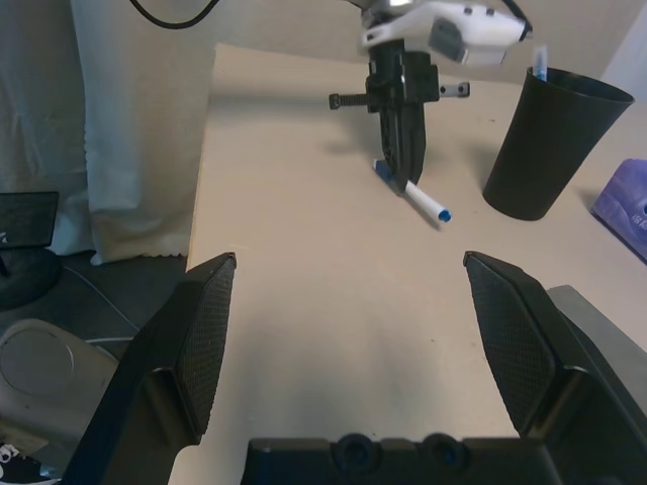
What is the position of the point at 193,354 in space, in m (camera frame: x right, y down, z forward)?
(-0.027, 0.025, 0.089)

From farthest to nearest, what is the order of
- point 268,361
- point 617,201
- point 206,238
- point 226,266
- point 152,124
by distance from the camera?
1. point 152,124
2. point 617,201
3. point 206,238
4. point 268,361
5. point 226,266

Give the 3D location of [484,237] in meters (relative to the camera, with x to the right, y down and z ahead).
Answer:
(0.143, -0.004, 0.337)

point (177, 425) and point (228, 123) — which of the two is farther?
point (228, 123)

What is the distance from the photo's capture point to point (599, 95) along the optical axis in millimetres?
316

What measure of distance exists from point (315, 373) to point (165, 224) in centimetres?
99.5

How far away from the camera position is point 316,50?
90.9 centimetres

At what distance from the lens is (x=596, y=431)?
73 millimetres

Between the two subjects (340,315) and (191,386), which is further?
(340,315)

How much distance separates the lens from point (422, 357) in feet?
0.77

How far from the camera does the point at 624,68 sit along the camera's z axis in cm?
108.0

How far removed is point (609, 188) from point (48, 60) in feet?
3.31

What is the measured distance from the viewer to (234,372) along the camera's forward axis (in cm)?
20.8

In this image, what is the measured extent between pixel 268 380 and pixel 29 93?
954 millimetres

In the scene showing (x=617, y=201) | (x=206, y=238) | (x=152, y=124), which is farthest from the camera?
(x=152, y=124)

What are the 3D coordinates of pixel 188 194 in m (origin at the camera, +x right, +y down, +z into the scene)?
(-0.346, -0.131, 1.073)

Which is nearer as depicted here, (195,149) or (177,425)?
(177,425)

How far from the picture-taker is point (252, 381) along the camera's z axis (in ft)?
0.68

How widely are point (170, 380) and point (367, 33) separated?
1.083 ft

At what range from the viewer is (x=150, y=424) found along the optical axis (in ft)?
0.25

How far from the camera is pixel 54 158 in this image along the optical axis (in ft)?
3.10

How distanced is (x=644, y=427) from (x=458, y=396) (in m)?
0.16

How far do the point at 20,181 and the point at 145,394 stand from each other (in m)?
1.12
